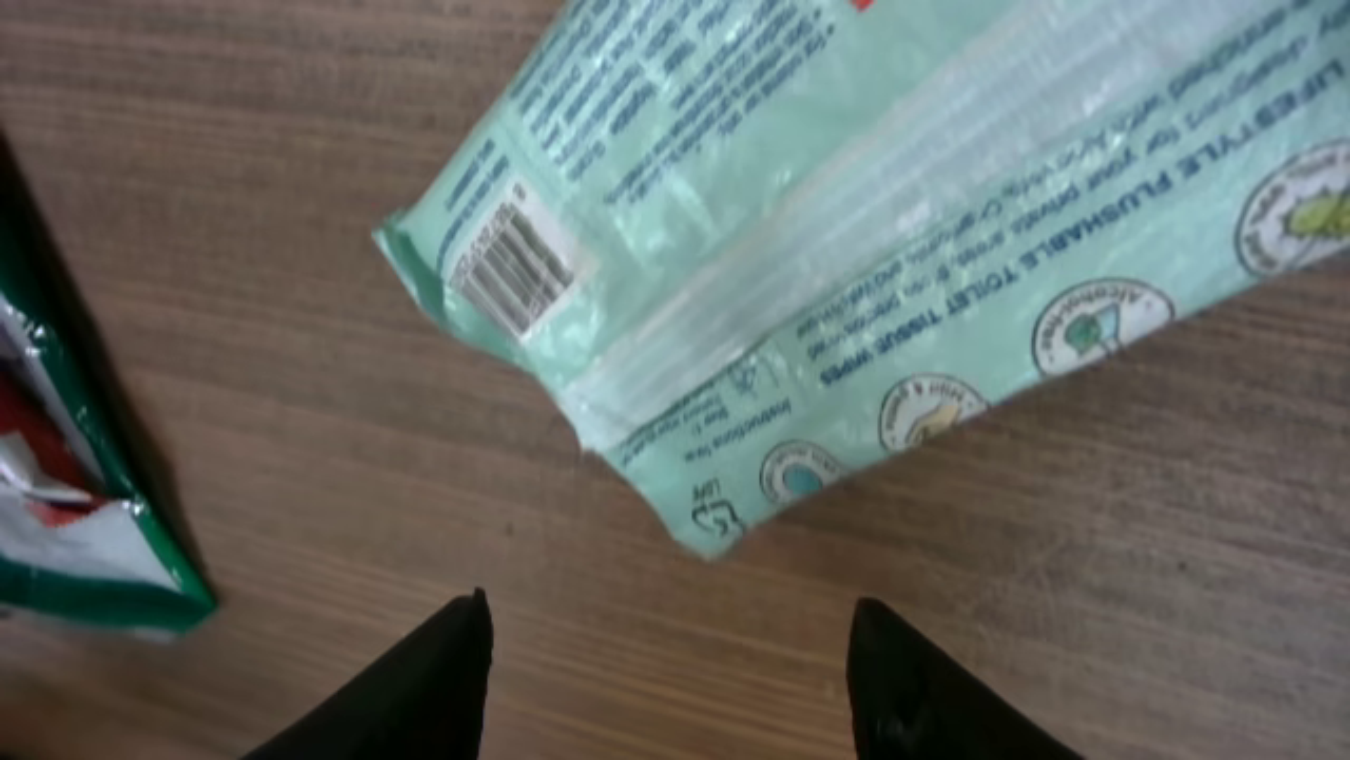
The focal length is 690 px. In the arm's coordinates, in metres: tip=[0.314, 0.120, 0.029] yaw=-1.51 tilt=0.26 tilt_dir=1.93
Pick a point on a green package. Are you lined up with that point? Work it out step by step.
Green package: at (798, 218)
Spot straight below the gripper: (722, 463)
Gap right in the image ~ 0.011 m
Gap up in the image ~ 0.056 m
Image right, in the arm's axes = (cos(yaw), sin(yaw)) = (cos(-1.51), sin(-1.51)) = (0.061, -0.998)
Image up, in the arm's axes = (-sin(yaw), cos(yaw)) = (0.998, 0.061)
Move = gap right * image right + gap up * image up = 0.011 * (0.061, -0.998) + 0.056 * (0.998, 0.061) = (0.057, -0.008) m
Goal = tip + move = (0.314, 0.120) + (0.057, -0.008) = (0.371, 0.112) m
Length of the move = sqrt(0.057**2 + (-0.008)**2) = 0.058 m
Lined up (within 0.02 m)? 0.058 >= 0.02, so no
